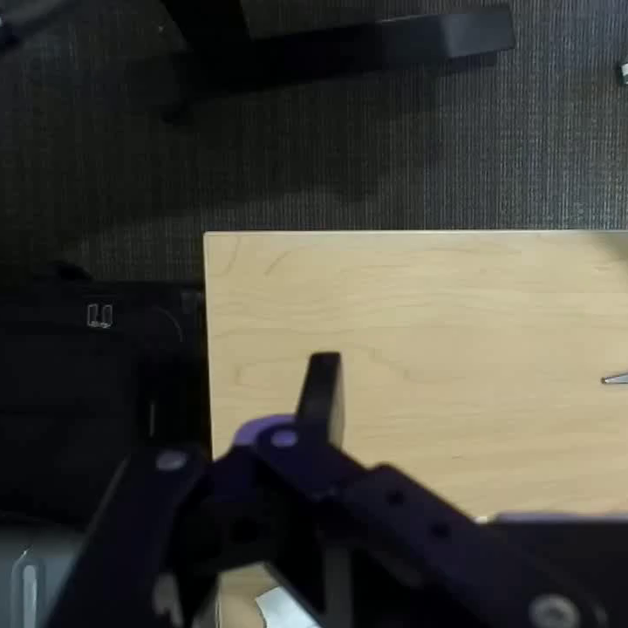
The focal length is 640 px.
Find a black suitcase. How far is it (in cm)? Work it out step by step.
Pixel: (30, 378)
Opposite edges: (30, 285), (34, 517)
Span in the image = √((34 − 30)² + (517 − 285)²) = 232 px
Actual span ≈ 34.2 cm
Distance from the camera = focal length × actual span / span in the image = 640 × 34.2 / 232 = 94.3 cm
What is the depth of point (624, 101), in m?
1.26
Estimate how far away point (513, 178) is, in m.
1.25
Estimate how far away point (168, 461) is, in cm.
10.6
